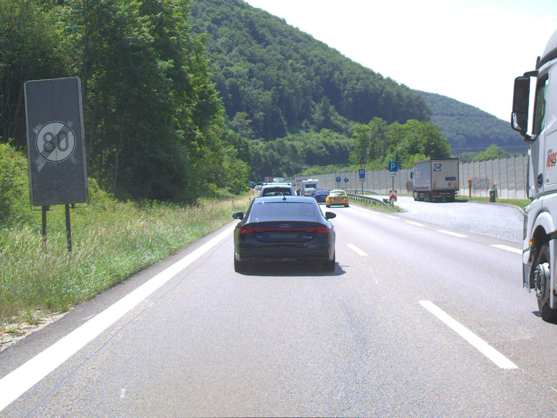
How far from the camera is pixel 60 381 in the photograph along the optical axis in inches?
373

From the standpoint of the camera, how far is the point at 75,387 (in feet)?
29.8

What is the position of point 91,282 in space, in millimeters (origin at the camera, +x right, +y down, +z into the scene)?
(-2609, 1019, 16605)

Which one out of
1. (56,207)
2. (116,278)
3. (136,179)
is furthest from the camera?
(136,179)

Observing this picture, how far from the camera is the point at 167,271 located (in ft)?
71.9

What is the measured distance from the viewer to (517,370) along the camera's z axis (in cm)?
1021

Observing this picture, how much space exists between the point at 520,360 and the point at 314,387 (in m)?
2.62

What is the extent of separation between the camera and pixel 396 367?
10.3 metres

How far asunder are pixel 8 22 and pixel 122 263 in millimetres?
50659

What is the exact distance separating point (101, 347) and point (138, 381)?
6.22ft

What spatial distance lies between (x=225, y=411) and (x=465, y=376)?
258 cm

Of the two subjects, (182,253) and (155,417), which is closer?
(155,417)

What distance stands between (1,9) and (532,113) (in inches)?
2242

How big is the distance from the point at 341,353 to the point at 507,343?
1902 mm

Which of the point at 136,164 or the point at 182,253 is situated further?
the point at 136,164

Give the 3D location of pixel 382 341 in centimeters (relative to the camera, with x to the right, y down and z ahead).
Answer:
(104, 132, 1203)

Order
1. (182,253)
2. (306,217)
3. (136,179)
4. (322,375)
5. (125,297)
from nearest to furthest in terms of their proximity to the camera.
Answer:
(322,375) → (125,297) → (306,217) → (182,253) → (136,179)

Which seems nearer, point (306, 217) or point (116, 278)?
point (116, 278)

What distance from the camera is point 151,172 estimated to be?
215 feet

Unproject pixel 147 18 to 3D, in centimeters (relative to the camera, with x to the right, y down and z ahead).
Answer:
(-710, -1020, 6429)

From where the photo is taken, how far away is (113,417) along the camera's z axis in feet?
26.1

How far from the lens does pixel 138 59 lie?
65161 millimetres

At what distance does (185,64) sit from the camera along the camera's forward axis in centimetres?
7115
